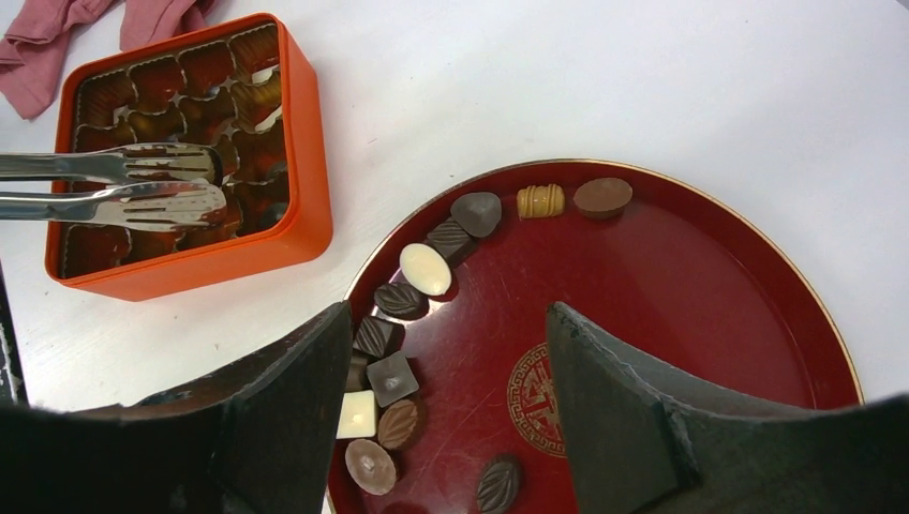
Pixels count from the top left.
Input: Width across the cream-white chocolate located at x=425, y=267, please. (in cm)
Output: 2.7 cm
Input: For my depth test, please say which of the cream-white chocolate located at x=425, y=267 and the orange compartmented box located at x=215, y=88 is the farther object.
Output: the orange compartmented box
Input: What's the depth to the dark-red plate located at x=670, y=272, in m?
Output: 0.294 m
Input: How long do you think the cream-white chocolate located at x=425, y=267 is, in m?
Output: 0.040 m
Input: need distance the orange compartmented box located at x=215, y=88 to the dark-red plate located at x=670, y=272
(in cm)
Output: 36.0 cm
